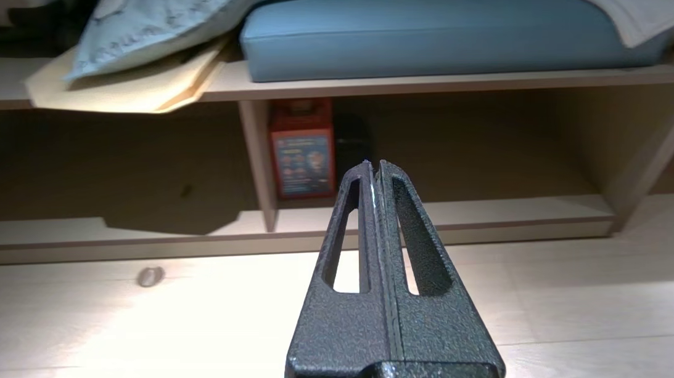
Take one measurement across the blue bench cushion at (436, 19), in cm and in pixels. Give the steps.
Actual size ≈ 58.9 cm
Endpoints: (243, 27), (604, 13)
Size in the image = √((604 − 243)² + (27 − 13)²) = 361 px
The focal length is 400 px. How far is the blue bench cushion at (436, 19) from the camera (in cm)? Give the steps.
Distance from the camera = focal length × actual size ÷ size in the image = 400 × 58.9 ÷ 361 = 65.3 cm
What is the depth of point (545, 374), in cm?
73.2
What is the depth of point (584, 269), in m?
0.90
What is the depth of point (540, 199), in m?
0.96
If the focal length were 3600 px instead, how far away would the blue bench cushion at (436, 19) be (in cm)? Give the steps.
Distance from the camera = focal length × actual size ÷ size in the image = 3600 × 58.9 ÷ 361 = 587.4 cm
